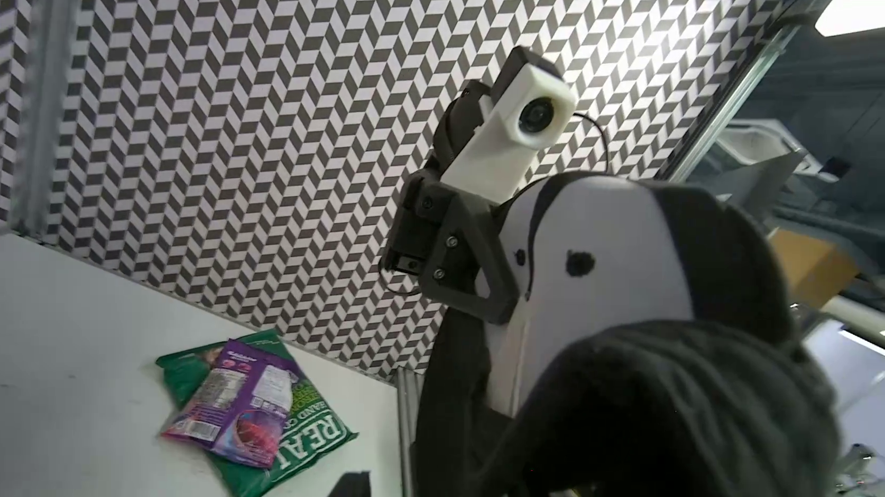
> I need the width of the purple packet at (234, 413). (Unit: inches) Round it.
5 inches
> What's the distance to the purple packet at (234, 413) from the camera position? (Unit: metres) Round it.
0.46 metres
